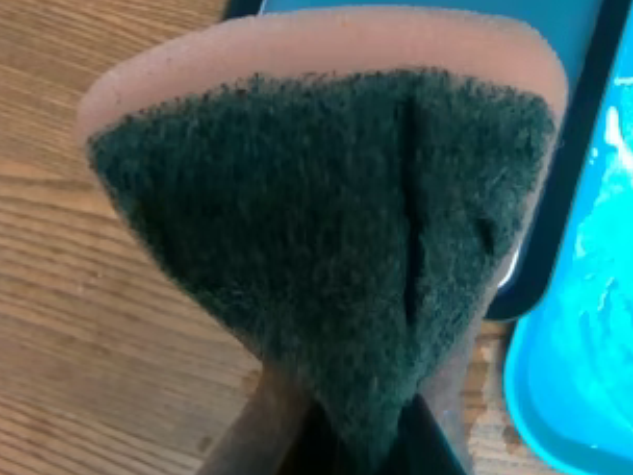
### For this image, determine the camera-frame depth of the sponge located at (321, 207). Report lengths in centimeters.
About 7.8 centimeters.

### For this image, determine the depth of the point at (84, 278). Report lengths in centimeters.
About 37.3 centimeters.

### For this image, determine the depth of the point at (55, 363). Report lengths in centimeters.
About 37.6 centimeters.

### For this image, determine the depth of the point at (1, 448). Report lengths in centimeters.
About 38.0 centimeters.

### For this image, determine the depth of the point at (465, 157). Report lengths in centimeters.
About 7.9 centimeters.

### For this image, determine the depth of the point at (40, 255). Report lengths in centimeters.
About 37.6 centimeters.

